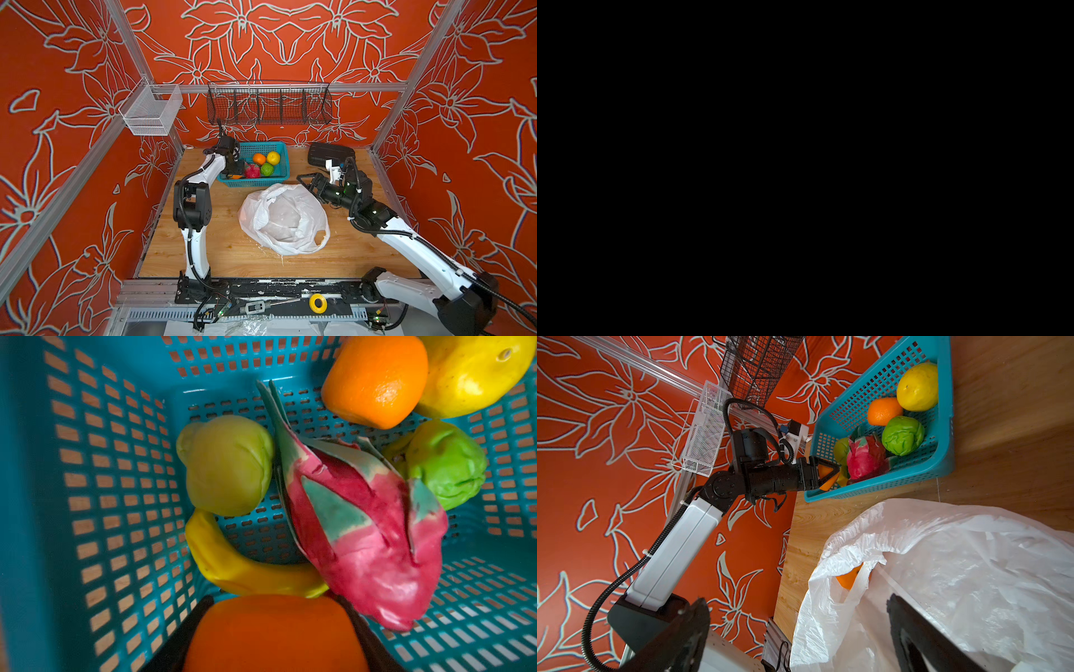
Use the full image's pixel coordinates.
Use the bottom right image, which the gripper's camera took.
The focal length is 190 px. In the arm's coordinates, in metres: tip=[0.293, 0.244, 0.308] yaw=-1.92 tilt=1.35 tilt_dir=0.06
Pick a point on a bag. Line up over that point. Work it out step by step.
Bag: pixel (944, 569)
Spot straight below the gripper: (1021, 625)
Offset right in the image: about -0.049 m
Offset up in the image: about 0.071 m
Image right, in the arm's axes = (cos(yaw), sin(yaw)) = (cos(-1.92), sin(-1.92)) = (-0.342, -0.940)
Image up, in the arm's axes = (-sin(yaw), cos(yaw)) = (0.940, -0.342)
Move = offset right * image right + offset up * image up = -0.049 * (-0.342, -0.940) + 0.071 * (0.940, -0.342) = (0.083, 0.022) m
New position = tip + move = (0.293, 0.244) + (0.083, 0.022) = (0.376, 0.266) m
Length of the move = sqrt(0.083^2 + 0.022^2) = 0.086 m
Lined up to begin with (within 0.02 m)? 0.086 >= 0.02, so no
